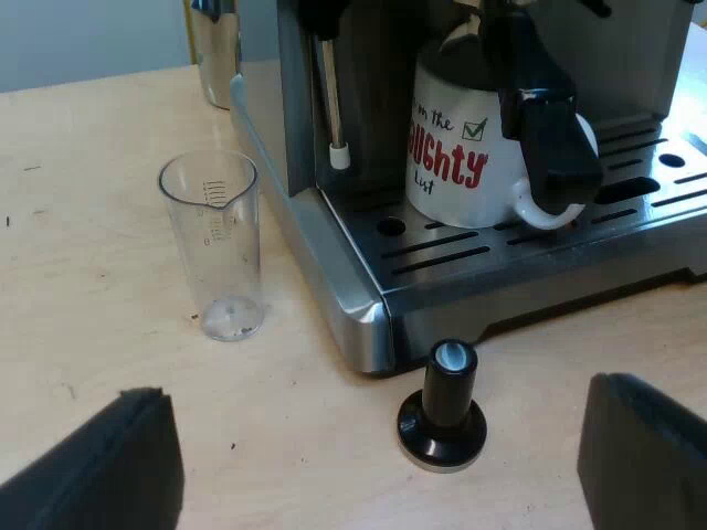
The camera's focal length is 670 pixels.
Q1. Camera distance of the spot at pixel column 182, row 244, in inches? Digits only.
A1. 14.7

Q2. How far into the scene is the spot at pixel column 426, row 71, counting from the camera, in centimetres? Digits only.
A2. 37.4

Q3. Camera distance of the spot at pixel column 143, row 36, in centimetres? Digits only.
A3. 93.0

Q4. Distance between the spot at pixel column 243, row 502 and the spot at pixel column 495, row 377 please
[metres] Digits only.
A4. 0.165

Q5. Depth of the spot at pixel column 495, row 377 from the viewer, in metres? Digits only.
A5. 0.408

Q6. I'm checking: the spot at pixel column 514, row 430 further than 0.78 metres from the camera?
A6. No.

